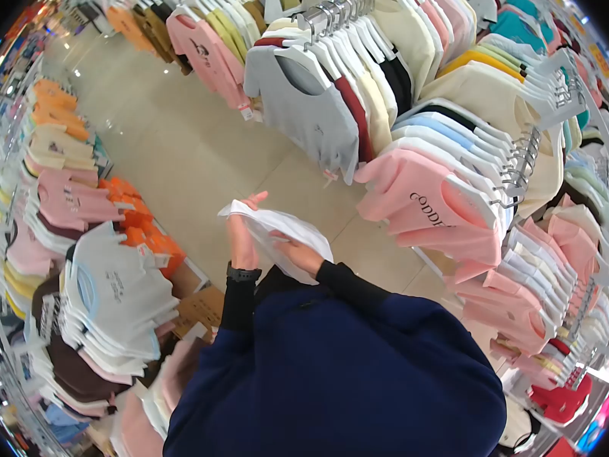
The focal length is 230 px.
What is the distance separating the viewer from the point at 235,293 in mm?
401

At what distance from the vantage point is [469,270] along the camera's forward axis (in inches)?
23.30

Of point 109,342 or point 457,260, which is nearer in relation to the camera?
point 109,342

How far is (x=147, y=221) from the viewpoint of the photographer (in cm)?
138.2

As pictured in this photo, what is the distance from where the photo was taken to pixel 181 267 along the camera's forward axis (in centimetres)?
141.5

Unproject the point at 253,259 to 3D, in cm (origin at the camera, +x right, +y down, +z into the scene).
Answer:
(-9.3, 5.6, 41.8)

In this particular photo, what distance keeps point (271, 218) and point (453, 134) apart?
44.1cm

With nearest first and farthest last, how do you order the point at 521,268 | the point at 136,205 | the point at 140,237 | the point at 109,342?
the point at 109,342
the point at 521,268
the point at 140,237
the point at 136,205

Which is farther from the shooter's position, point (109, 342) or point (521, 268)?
point (521, 268)

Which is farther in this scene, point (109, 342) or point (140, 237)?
point (140, 237)

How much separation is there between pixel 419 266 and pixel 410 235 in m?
0.786

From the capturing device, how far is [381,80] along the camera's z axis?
0.452m

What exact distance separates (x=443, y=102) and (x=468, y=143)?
5.29 inches

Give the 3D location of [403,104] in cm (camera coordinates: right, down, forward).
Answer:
(26.2, -33.0, 51.3)

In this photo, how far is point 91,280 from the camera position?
0.490 metres

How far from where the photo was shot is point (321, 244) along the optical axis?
53.4cm

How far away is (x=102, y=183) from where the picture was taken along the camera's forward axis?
3.722 ft

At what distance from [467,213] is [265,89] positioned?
0.673 metres

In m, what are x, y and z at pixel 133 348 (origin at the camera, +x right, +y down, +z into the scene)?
(-0.531, 0.366, 0.507)

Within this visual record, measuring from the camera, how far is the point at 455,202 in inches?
18.22

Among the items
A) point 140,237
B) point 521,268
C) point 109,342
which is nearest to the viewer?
point 109,342

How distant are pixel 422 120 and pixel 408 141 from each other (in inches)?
3.14

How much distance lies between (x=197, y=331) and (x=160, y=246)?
2.018 feet
